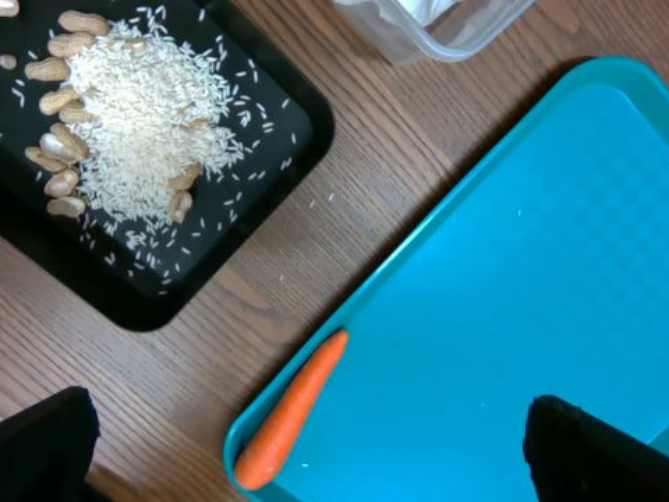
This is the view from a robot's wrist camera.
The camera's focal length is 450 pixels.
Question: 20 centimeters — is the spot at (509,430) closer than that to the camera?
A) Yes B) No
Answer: B

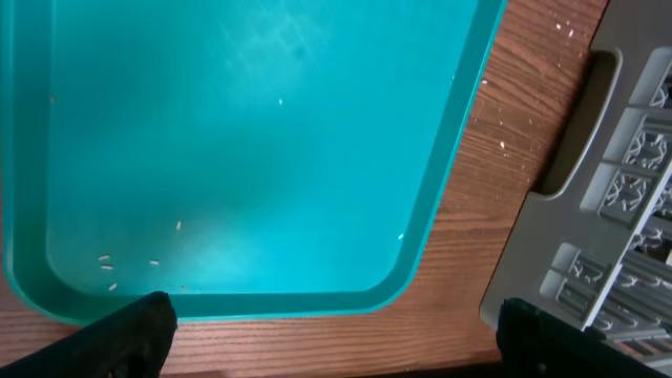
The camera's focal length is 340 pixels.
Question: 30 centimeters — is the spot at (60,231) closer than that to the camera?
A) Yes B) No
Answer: A

